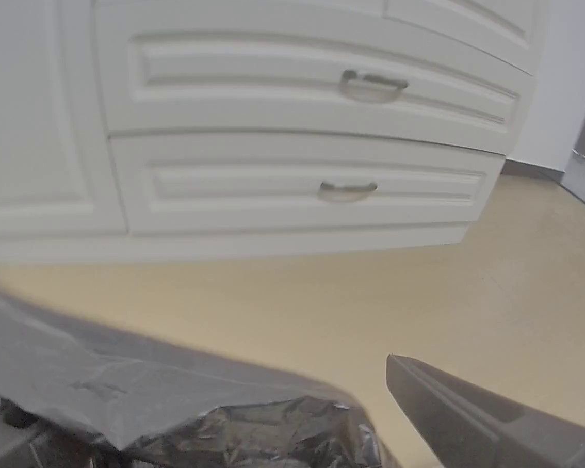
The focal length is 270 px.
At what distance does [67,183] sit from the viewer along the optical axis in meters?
0.349

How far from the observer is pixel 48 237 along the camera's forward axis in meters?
0.400

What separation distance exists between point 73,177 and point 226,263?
1.066 ft

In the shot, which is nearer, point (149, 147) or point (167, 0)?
point (167, 0)

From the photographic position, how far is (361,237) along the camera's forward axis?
57.8cm

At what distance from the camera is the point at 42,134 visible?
11.39 inches

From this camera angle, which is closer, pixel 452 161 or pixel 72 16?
pixel 72 16

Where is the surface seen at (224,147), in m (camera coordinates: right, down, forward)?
(-0.102, -0.132, 0.387)

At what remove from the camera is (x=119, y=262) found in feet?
1.568

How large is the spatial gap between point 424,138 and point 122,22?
50.6 cm

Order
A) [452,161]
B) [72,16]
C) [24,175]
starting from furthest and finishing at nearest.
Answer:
[452,161]
[24,175]
[72,16]

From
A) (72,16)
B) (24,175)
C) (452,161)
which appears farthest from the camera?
(452,161)

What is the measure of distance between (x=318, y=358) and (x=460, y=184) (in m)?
0.468

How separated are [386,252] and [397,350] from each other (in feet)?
0.836

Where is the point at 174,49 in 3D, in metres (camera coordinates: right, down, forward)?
(-0.148, -0.242, 0.283)

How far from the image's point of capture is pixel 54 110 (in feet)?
0.910

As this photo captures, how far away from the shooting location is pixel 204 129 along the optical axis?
361 mm

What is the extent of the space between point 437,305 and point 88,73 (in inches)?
27.98

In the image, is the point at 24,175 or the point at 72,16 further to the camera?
the point at 24,175

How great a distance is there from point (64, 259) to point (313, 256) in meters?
0.537

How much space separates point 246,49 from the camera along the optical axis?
12.06 inches

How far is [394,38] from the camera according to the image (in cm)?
33.3

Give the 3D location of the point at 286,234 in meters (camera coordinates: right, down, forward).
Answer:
(-0.011, 0.001, 0.527)
